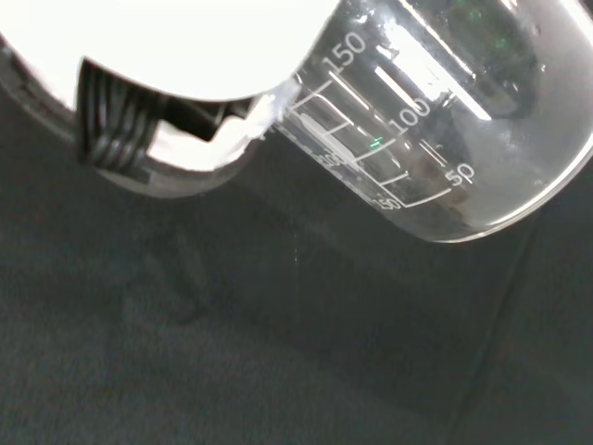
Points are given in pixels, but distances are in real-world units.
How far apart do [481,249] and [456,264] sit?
23 millimetres

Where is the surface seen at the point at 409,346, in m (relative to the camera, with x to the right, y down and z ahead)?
(0.066, 0.074, 0.340)

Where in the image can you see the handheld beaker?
(435, 120)

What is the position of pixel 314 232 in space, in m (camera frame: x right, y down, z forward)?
(0.008, 0.005, 0.303)

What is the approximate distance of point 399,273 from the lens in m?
0.333

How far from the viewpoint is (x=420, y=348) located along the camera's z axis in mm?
344

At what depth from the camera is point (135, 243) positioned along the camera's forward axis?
25.7 centimetres

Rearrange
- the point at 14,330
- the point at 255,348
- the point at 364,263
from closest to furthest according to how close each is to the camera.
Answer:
the point at 14,330
the point at 255,348
the point at 364,263

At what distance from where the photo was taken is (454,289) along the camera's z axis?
1.164 feet

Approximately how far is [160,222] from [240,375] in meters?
0.088

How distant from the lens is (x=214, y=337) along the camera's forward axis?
0.914 feet

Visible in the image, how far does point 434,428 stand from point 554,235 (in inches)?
6.21

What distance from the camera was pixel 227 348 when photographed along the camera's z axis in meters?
0.283

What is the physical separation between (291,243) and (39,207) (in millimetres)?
121

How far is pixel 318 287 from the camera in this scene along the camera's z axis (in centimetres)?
30.6

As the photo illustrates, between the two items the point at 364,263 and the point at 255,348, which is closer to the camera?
the point at 255,348

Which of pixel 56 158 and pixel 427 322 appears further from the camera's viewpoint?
pixel 427 322

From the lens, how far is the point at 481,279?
365mm
